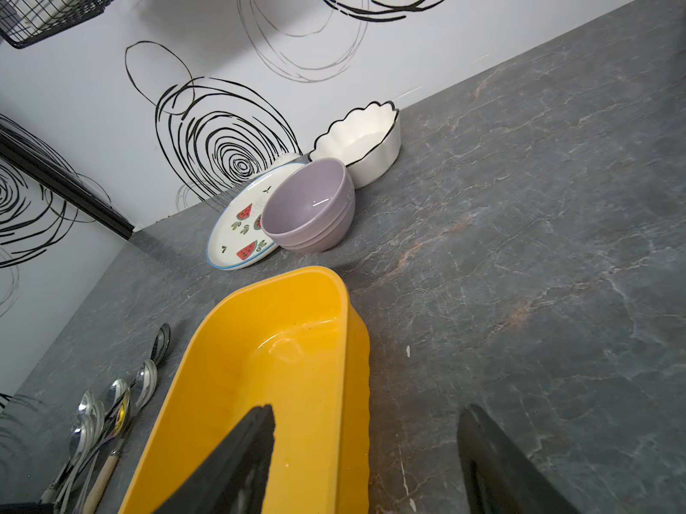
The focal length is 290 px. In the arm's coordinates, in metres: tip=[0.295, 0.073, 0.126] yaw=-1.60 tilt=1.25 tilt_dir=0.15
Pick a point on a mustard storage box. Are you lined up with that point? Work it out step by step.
Mustard storage box: pixel (274, 338)
Spot straight below the gripper: (458, 474)
Error right in the picture ≈ -0.164 m
Error up in the picture ≈ 0.116 m
Picture right, in the arm's axes = (cos(yaw), sin(yaw)) = (cos(-1.60), sin(-1.60)) = (-0.029, -1.000)
Picture up, in the arm's axes = (-sin(yaw), cos(yaw)) = (1.000, -0.029)
Move = error right × picture right + error up × picture up = -0.164 × (-0.029, -1.000) + 0.116 × (1.000, -0.029) = (0.121, 0.161) m
New position = tip + move = (0.295, 0.073) + (0.121, 0.161) = (0.416, 0.234) m
Length of the move = √(0.121² + 0.161²) = 0.201 m
Lined up (within 0.02 m)? 0.201 ≥ 0.02, so no
